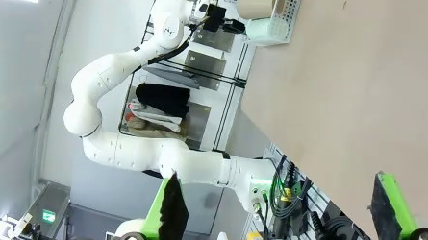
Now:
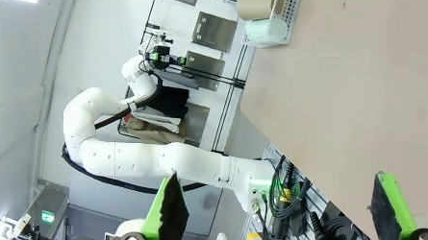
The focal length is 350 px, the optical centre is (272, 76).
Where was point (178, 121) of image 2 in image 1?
[179, 120]
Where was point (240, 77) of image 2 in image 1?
[241, 76]
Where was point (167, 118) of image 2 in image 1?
[168, 117]
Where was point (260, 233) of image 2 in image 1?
[260, 233]
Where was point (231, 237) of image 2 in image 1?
[232, 236]
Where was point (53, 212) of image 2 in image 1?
[54, 211]
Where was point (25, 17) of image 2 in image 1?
[26, 17]
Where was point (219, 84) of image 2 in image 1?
[220, 84]
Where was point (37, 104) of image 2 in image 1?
[38, 103]
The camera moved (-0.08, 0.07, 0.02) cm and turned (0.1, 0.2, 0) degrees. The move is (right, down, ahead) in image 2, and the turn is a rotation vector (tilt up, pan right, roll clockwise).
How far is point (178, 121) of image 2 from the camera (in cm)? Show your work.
Same point in image 1: (179, 120)
Lens distortion: small
With the camera's turn undone = (179, 120) rotated by (-0.1, -0.2, 0) degrees = (178, 121)
Disparity in x = 178 - 178 = 0 px, too small to triangulate
Depth: about 389.9 cm
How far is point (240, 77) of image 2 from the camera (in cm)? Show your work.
Same point in image 1: (241, 76)
Lens distortion: small
With the camera's turn undone = (241, 76) rotated by (-0.1, -0.2, 0) degrees = (240, 77)
Disparity in x = 240 - 240 = 0 px, too small to triangulate
Depth: about 434.9 cm
